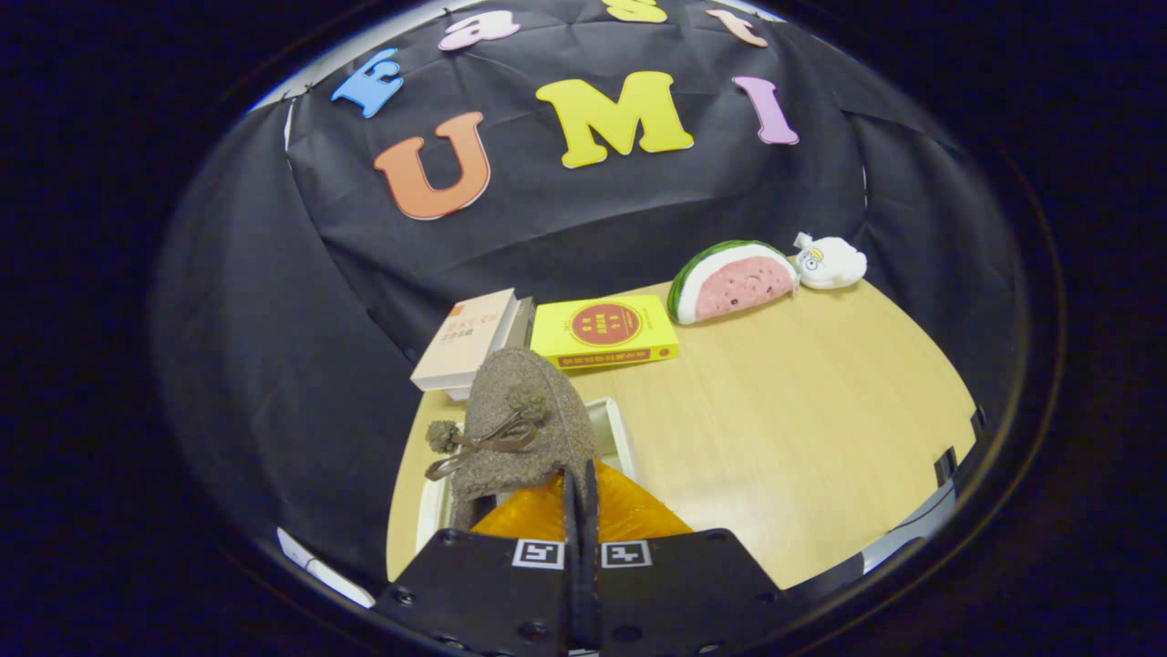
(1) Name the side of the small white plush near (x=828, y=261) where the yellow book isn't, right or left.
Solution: right
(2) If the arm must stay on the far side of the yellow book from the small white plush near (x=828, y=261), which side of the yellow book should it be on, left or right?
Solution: left
